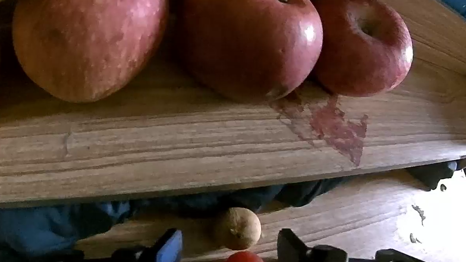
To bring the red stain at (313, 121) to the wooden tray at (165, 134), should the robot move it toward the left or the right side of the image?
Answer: Left
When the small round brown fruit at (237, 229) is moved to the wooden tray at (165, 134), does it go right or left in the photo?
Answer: Left
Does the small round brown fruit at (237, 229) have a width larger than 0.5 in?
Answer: Yes
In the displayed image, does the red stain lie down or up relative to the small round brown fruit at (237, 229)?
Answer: Up
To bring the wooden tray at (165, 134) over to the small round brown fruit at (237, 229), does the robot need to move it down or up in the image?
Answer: Down
